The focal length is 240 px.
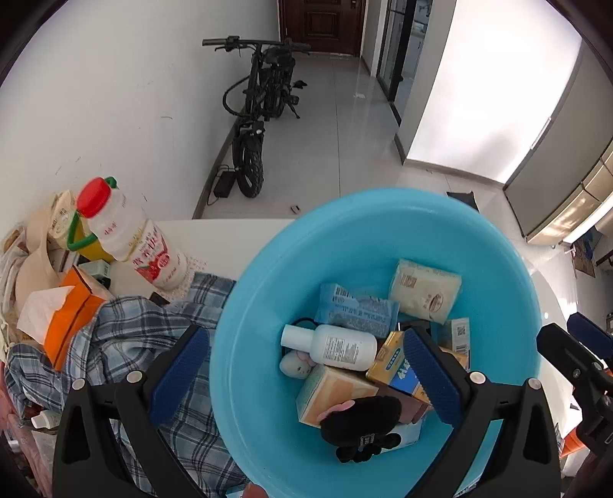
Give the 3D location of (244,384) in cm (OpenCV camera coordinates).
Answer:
(-4.7, 9.5, 15.6)

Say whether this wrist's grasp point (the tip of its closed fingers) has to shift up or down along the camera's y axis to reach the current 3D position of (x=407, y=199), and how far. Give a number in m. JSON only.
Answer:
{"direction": "up", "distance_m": 0.083}

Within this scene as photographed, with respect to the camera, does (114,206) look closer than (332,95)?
Yes

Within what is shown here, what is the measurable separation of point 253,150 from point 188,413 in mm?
1093

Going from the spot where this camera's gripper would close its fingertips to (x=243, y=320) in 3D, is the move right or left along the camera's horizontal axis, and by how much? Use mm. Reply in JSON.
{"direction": "left", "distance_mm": 44}

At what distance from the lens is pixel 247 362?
166 millimetres

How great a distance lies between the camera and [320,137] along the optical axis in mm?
1559

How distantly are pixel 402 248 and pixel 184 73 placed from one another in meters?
1.264

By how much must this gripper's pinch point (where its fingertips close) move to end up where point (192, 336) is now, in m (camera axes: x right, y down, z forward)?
(-0.052, 0.000, -0.036)

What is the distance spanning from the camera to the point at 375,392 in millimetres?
191

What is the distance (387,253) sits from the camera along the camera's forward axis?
224 millimetres

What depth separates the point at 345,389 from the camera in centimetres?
18.9

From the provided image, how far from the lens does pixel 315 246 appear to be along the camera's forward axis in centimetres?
18.0

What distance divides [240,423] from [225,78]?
1.836 m

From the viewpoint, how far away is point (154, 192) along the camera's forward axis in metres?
0.807

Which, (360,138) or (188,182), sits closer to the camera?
(188,182)

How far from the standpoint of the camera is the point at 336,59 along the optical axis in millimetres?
2508

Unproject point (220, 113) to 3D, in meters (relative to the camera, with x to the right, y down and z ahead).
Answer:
(-0.582, -0.982, 1.299)

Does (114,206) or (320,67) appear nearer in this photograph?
(114,206)

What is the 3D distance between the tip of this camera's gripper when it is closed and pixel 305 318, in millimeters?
113

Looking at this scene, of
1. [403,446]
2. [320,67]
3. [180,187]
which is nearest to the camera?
[403,446]

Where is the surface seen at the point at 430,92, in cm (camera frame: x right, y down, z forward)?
(68.1, -91.2, 91.4)

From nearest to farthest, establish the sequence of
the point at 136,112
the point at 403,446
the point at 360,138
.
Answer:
the point at 403,446, the point at 136,112, the point at 360,138

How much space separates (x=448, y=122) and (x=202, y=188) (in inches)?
60.94

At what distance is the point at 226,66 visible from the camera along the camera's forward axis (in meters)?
1.169

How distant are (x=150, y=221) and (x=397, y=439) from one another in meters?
0.344

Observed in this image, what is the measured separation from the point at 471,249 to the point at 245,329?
211mm
